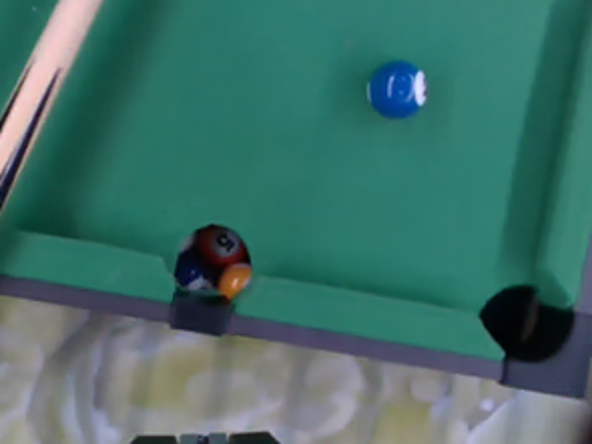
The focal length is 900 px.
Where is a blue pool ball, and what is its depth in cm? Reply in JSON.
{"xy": [396, 85], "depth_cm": 39.4}
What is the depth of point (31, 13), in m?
0.400
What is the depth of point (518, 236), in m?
0.425
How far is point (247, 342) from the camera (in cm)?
46.9
